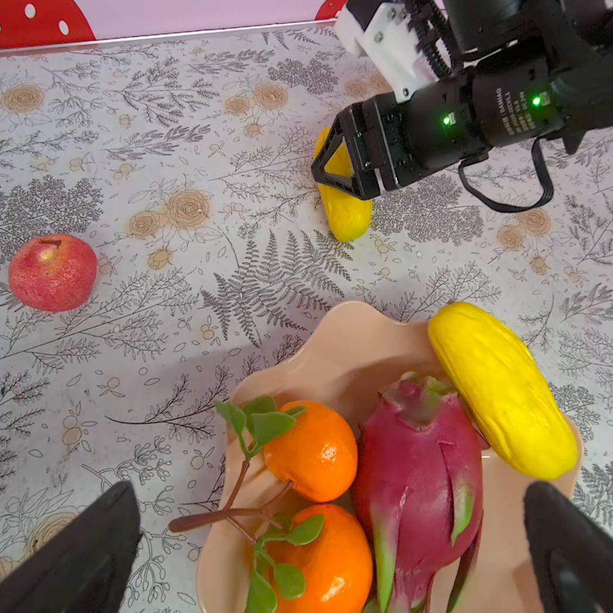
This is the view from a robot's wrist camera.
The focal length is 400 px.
Which half of the photo would you search to find the magenta dragon fruit at pixel x=416, y=488, left or right?
Answer:
Right
To come at the small red fruit at pixel x=54, y=262 from its side facing the gripper, should you approach it from its right or left, in the camera's view?
Answer:
Right
Trimming the picture from its right side, which would disappear sooner: the magenta dragon fruit at pixel x=416, y=488 or the small red fruit at pixel x=54, y=262?
Answer:
The magenta dragon fruit
